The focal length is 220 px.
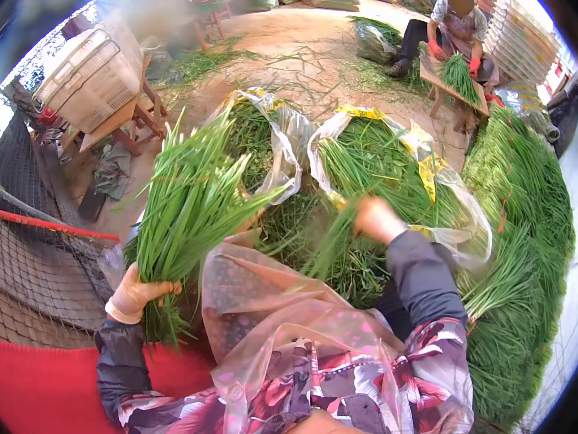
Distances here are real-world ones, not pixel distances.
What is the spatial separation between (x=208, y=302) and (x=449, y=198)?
2.457ft

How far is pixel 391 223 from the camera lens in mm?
381

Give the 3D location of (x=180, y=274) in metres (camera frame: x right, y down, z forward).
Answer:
(-0.158, 0.085, 0.290)

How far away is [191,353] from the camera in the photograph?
0.561 meters

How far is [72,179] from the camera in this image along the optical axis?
98.3 cm

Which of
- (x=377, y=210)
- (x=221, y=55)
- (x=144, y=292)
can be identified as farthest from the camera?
(x=221, y=55)

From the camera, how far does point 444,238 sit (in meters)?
0.489

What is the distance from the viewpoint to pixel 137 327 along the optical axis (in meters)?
0.247

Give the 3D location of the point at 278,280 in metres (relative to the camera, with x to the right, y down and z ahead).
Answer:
(-0.025, 0.154, 0.530)

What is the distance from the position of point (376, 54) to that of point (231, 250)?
1637mm

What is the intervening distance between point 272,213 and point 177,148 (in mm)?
662

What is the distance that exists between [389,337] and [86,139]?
4.661 ft

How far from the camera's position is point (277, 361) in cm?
24.6

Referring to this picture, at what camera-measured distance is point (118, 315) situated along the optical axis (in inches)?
8.69

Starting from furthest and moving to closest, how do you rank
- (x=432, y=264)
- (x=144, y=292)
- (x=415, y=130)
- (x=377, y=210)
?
(x=415, y=130)
(x=377, y=210)
(x=432, y=264)
(x=144, y=292)

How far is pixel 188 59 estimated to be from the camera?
143.0 centimetres

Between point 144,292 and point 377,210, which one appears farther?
point 377,210

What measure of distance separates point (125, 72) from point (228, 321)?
1.038 meters

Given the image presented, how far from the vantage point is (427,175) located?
57.1cm

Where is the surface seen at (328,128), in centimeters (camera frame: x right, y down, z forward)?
(13.2, -28.9, 67.7)

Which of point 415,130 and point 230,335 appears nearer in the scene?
point 230,335

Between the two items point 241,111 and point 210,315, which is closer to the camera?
point 210,315

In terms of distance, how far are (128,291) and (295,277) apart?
410mm
